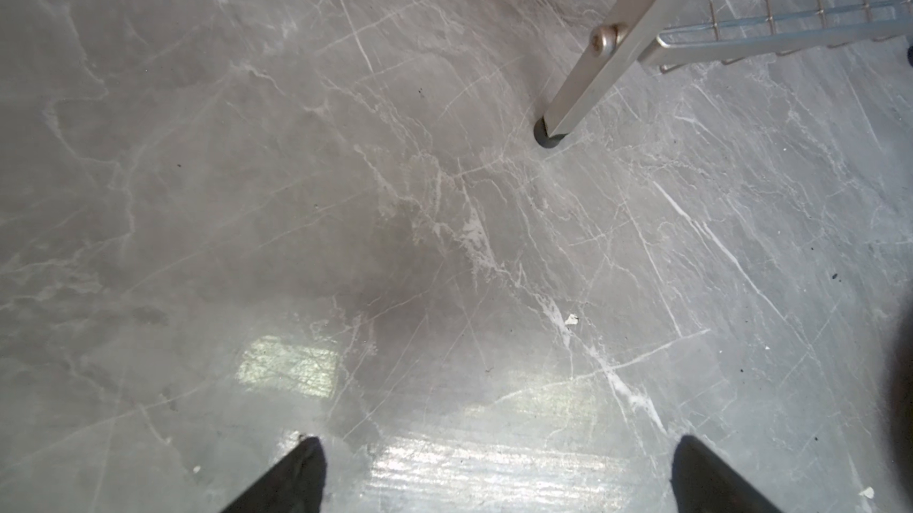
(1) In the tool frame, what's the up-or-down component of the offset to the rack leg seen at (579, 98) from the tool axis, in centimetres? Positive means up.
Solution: 7.4
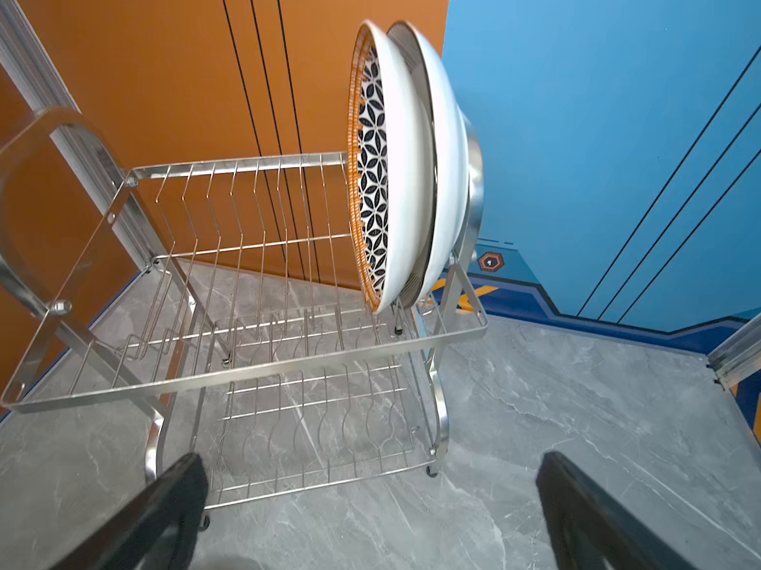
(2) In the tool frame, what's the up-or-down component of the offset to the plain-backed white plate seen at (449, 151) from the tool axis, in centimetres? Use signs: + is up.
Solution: 6.7
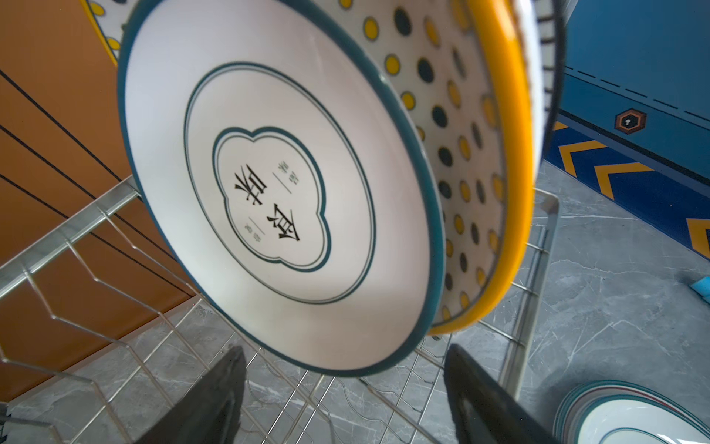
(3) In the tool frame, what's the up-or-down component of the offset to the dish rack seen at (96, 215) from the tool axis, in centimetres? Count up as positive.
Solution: 1.2
